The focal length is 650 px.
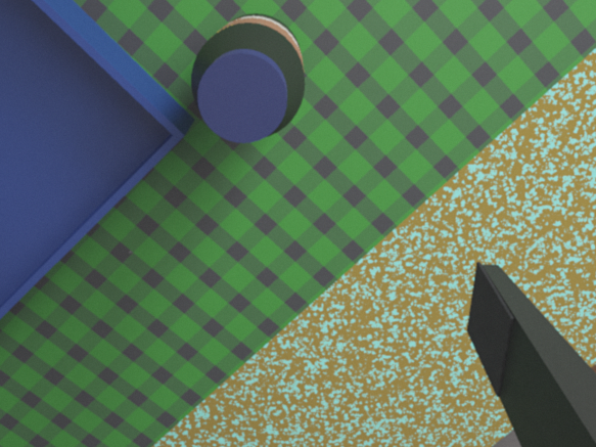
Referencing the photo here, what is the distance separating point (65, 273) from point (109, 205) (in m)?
0.073

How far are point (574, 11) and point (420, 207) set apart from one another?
0.392ft

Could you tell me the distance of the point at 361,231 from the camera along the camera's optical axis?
34.9 centimetres

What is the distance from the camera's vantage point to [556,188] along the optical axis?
342 mm

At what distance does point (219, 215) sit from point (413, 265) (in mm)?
110

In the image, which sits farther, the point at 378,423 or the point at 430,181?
the point at 378,423

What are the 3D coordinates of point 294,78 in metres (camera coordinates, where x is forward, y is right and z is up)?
(0.239, -0.001, 0.053)

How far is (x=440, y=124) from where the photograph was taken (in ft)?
1.076

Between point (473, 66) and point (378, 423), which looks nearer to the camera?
point (473, 66)

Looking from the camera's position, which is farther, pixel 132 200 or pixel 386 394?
pixel 386 394

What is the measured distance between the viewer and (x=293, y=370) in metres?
0.380

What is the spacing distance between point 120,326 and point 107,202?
0.307 feet

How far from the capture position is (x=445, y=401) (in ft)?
1.278

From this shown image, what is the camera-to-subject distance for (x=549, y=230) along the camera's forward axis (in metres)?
0.350

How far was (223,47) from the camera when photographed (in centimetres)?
23.2

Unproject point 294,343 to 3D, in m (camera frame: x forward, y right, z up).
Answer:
(0.374, -0.002, -0.069)

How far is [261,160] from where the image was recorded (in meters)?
0.334
